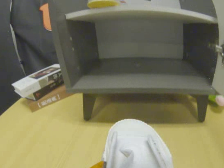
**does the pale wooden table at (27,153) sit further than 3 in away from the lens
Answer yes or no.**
Yes

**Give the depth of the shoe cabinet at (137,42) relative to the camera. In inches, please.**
About 9.9 in

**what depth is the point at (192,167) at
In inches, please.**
About 3.7 in

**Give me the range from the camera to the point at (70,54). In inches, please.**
About 6.4 in

